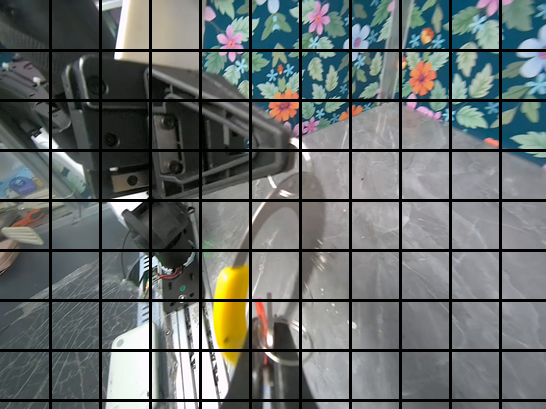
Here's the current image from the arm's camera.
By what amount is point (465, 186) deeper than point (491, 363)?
19.0 cm
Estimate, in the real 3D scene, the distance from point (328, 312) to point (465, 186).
38.8 cm
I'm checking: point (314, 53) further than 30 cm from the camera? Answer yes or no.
yes
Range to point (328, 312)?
36.4 cm
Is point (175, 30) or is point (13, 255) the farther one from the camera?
point (13, 255)
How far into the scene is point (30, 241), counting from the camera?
54.3 cm
